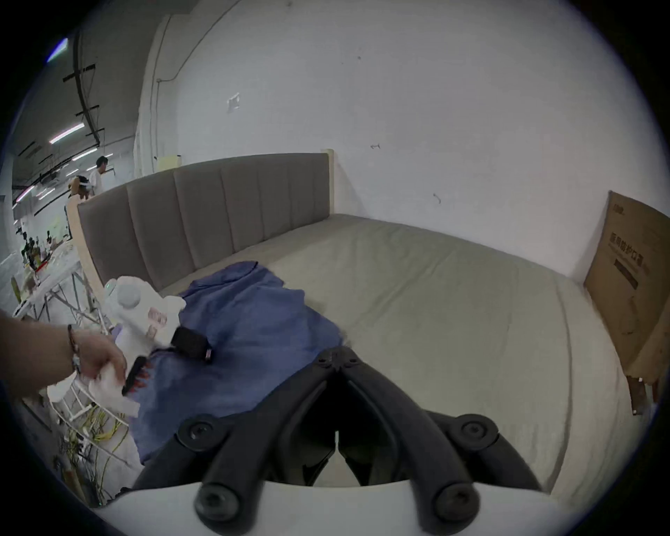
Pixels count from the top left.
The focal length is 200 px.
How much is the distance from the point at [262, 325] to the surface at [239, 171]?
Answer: That's roughly 555 mm.
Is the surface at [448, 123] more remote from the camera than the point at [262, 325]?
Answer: Yes.
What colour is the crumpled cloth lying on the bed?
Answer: Blue
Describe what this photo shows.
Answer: A black gripper at the bottom of the view faces a bed with a padded headboard, set against a plain wall. A crumpled piece of cloth lies on the bed, and a person's arm reaches in from the left near a white device. A cardboard box stands on the right, and a larger room with ceiling lights is visible in the background on the left.
